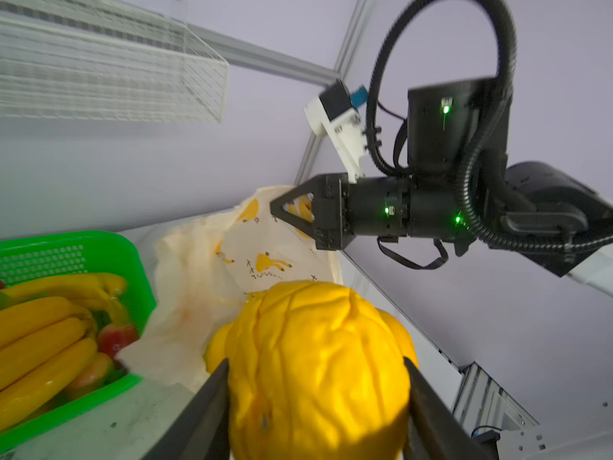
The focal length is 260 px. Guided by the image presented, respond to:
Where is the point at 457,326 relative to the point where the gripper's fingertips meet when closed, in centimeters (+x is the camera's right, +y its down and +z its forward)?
(40.1, 19.1, 58.1)

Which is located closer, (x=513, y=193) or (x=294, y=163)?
(x=513, y=193)

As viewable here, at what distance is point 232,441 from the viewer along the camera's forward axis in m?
0.069

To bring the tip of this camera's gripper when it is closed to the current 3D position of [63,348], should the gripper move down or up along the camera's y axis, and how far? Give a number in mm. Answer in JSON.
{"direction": "down", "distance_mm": 80}

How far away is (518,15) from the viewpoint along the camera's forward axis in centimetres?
46.8

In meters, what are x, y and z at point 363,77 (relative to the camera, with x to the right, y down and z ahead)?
(0.158, -0.395, 0.706)

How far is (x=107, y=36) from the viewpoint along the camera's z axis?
388 millimetres

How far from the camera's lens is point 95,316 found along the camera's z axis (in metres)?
0.399

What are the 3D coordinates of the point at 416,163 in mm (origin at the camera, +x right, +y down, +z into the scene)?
(92, -52, 211)

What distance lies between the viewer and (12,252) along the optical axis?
1.287 feet

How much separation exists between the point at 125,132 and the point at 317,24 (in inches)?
18.68

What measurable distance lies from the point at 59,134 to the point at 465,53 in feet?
2.560

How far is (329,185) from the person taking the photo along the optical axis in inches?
9.12

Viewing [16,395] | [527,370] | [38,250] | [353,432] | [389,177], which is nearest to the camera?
[353,432]

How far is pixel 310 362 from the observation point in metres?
0.067

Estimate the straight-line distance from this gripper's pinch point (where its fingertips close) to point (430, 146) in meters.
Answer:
0.176

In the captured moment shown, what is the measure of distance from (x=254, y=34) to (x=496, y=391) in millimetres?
946

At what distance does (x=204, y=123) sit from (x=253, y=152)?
0.164m

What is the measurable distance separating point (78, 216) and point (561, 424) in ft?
2.717

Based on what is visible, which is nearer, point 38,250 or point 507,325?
point 38,250

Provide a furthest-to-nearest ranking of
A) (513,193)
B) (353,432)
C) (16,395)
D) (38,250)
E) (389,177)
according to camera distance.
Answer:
(38,250) > (16,395) > (389,177) > (513,193) > (353,432)

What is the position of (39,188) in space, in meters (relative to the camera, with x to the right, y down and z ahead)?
(-0.456, -0.067, 0.461)

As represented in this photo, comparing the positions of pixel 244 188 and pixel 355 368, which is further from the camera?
pixel 244 188

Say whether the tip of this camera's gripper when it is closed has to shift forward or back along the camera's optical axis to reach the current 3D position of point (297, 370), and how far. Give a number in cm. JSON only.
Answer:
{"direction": "back", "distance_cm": 2.8}

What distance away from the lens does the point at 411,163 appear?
21.8cm

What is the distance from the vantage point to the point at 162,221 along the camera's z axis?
0.663 meters
